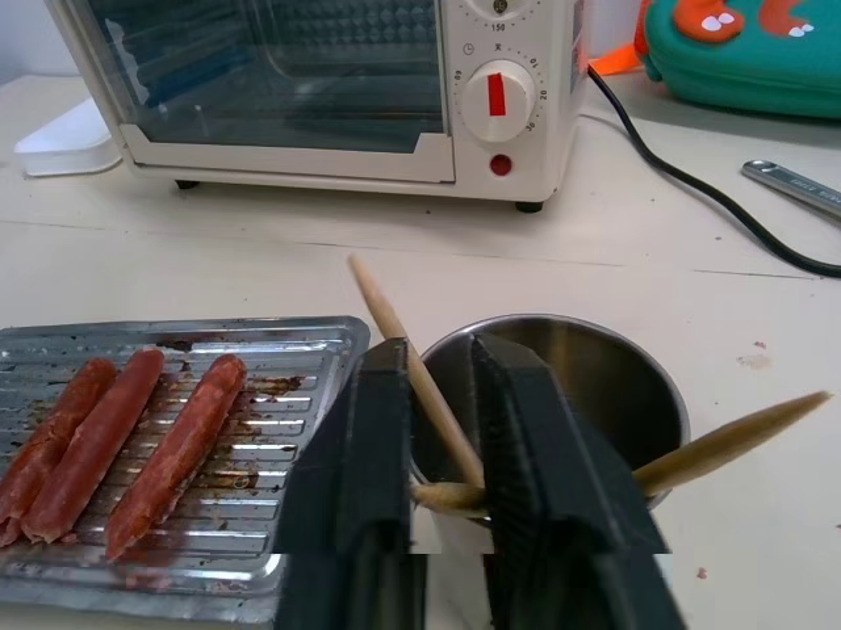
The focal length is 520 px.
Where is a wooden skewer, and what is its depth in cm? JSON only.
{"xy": [434, 403], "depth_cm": 11.9}
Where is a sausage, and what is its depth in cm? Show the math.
Pixel: (71, 484)
Edges: (36, 541), (153, 349)
Span in pixels = sqrt((153 - 36)^2 + (541 - 349)^2) = 225 px
Real span: about 9.5 cm
Distance = focal length * real span / span in pixels = 520 * 9.5 / 225 = 22.0 cm
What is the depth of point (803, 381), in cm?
21.9
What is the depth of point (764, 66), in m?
0.377
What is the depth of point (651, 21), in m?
0.410
